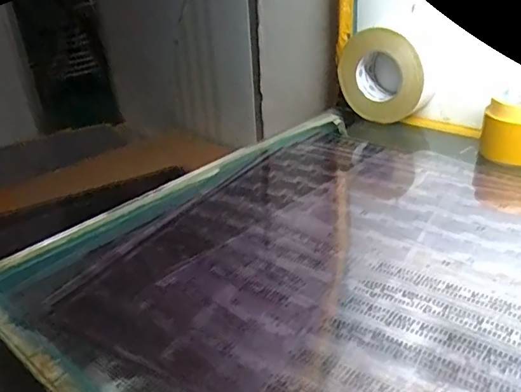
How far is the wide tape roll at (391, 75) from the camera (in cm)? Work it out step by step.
Edge pixels: (339, 81), (432, 81)
Real size ~ 14.3 cm
Apparent size = 432 - 339 = 93 px
Focal length ~ 490 px
Distance from the camera = focal length * real size / apparent size = 490 * 14.3 / 93 = 75.3 cm
